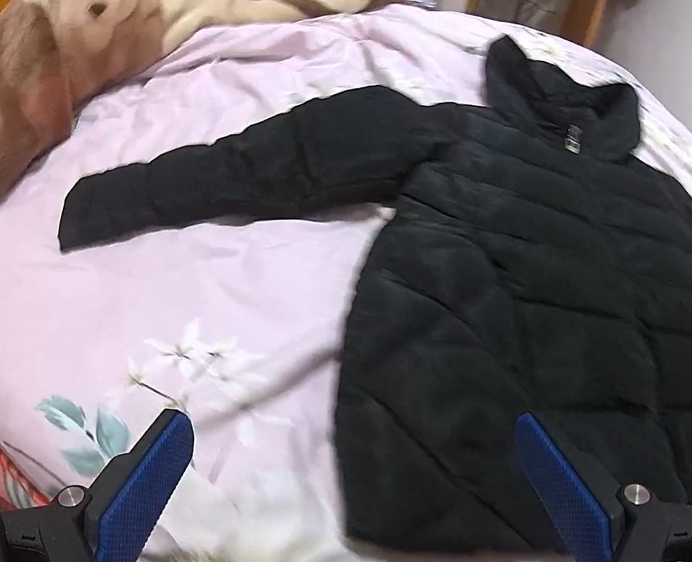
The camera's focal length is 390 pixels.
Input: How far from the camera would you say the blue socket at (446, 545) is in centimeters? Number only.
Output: No blue socket in this image.
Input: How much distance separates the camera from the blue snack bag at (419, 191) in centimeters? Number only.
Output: Blue snack bag not visible.
Input: How far is the point at (205, 238) located from the pink floral bed at (184, 311) in centimeters? Number only.
Output: 9.0
Input: Is a black quilted puffer jacket in the frame? (Y/N)
Output: Y.
